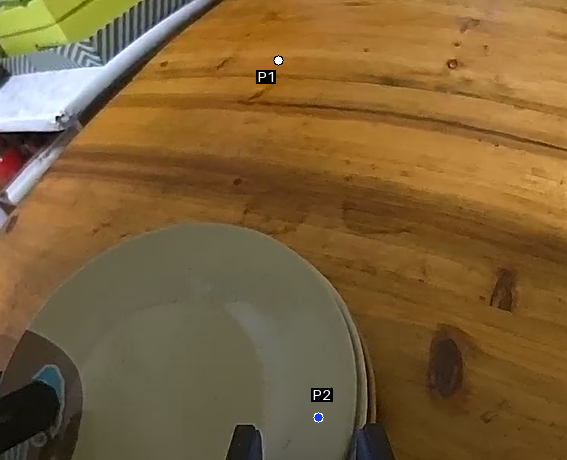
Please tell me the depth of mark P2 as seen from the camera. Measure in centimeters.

13.0 cm

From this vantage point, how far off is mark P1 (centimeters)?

33.3 cm

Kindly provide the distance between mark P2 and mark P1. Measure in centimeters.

27.2 cm

